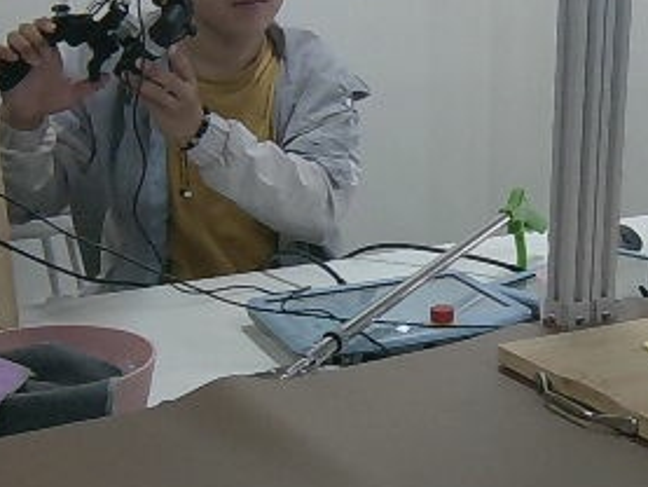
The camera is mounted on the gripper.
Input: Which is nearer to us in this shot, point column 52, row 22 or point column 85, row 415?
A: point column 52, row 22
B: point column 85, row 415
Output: B
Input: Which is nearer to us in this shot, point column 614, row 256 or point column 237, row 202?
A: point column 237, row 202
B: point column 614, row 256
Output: B
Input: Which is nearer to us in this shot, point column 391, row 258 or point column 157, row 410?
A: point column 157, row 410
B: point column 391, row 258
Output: A
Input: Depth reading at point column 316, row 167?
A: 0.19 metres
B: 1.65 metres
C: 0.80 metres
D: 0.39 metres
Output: B
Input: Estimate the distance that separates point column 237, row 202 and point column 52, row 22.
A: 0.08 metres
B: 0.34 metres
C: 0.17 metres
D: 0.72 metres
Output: B
